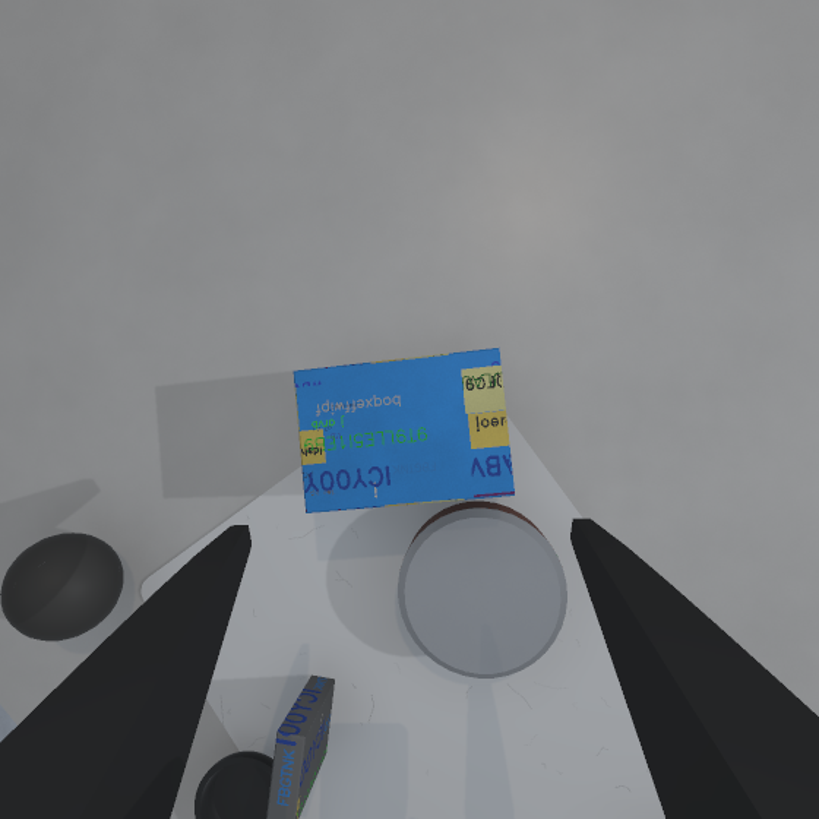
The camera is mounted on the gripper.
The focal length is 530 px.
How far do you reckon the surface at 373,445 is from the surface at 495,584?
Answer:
around 96 mm
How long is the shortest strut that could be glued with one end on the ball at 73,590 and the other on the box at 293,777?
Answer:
around 115 mm
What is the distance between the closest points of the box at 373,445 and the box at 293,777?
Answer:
around 105 mm
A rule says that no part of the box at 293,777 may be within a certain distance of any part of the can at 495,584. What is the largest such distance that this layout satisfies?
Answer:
around 60 mm
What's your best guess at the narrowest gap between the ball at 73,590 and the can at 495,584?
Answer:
around 157 mm
